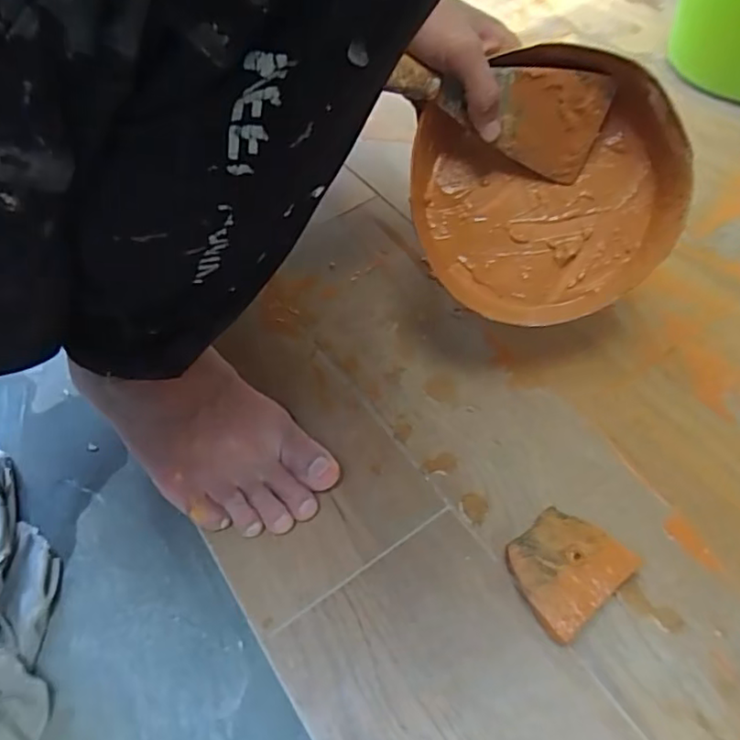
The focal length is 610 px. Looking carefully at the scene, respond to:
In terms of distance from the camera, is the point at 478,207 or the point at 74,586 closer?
the point at 478,207

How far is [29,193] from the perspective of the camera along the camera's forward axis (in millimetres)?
217

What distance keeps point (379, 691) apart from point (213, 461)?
18.1cm

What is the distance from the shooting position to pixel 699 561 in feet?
1.26

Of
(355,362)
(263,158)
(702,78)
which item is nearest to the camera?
(263,158)

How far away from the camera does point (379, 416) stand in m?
0.47

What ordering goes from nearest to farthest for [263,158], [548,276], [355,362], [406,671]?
[263,158] < [406,671] < [548,276] < [355,362]

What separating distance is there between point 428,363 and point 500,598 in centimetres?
18.8

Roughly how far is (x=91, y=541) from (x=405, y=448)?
30.6 centimetres

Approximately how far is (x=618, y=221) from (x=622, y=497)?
0.20 metres

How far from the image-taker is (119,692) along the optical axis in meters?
0.47

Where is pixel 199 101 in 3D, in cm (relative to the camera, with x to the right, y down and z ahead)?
(-4.9, -7.7, 17.5)

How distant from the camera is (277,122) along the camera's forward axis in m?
0.20

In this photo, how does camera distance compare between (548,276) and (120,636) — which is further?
(120,636)

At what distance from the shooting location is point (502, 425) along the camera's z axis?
0.45m

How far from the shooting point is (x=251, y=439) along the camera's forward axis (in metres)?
0.43

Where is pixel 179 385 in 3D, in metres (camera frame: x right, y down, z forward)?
(-0.136, 0.011, 0.435)

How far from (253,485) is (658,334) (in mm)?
337

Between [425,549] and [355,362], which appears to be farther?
[355,362]

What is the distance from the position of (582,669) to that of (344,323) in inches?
12.05

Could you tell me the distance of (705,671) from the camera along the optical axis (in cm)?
35.0

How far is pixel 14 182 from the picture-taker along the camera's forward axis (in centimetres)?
21.0

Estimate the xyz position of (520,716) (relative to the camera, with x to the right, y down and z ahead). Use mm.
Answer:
(85, 196, 345)
